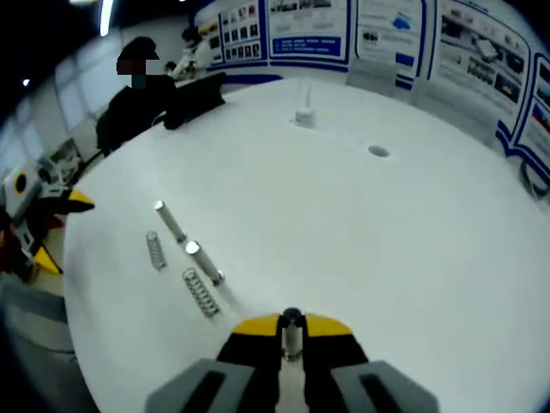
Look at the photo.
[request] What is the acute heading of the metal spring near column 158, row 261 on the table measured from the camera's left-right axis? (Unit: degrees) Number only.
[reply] 56
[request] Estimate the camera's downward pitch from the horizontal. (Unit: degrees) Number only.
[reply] 45
